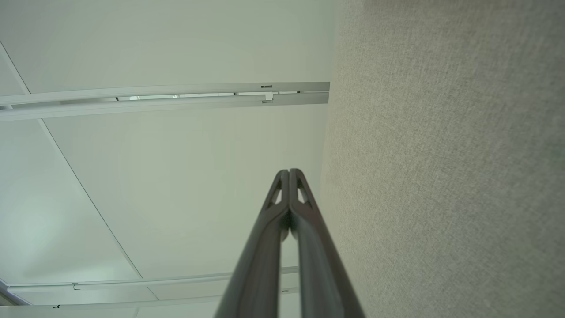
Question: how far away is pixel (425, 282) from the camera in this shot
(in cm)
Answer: Close to 18.2 centimetres.

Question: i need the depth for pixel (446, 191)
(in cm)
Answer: Maybe 15.9 centimetres.

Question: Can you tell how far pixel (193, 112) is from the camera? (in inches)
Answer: Roughly 26.3 inches from the viewpoint.

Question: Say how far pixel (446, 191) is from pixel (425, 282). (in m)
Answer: 0.085 metres or so.

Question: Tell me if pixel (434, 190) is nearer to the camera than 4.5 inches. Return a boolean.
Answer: false

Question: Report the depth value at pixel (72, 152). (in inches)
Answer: Approximately 27.0 inches.

